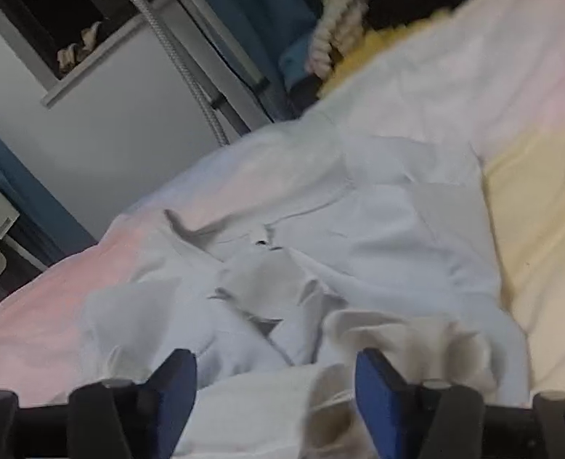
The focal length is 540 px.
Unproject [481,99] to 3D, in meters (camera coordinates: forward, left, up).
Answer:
(0.405, -0.160, 0.104)

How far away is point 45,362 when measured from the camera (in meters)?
0.52

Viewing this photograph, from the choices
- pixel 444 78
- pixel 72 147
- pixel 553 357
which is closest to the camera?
pixel 553 357

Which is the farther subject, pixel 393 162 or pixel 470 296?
pixel 393 162

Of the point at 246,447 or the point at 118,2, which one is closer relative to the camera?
the point at 246,447

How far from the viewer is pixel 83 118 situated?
176.8 cm

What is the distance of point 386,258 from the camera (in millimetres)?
285

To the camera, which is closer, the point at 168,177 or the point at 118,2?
the point at 118,2

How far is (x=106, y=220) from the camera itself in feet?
6.52

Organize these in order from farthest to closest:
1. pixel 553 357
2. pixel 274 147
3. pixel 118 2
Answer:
pixel 118 2 → pixel 274 147 → pixel 553 357

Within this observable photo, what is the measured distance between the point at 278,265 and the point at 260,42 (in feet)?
3.91

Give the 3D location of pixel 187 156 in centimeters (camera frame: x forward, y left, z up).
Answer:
(180.8, 32.3, 24.8)

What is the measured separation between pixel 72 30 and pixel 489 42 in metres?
1.66

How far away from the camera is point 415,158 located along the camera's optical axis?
362 millimetres

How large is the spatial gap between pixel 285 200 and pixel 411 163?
139mm

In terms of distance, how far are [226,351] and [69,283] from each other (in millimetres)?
393

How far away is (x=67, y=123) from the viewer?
1782 millimetres

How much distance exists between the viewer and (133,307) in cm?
41.2

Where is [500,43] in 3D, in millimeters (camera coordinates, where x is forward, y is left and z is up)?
(442, -197, 168)

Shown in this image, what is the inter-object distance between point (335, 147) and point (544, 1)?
251mm

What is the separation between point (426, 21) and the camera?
3.400ft

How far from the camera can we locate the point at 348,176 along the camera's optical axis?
444 millimetres

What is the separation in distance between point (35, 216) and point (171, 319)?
1.69 metres
